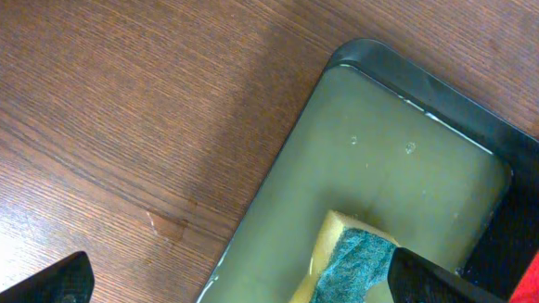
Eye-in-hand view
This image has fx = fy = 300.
L/R offset to the sponge ... Right: 3.0 in
the shallow pale liquid offset from gripper (L/R) ... Right: 3.9 in
tool tip to the shallow pale liquid along axis ... 5.3 in
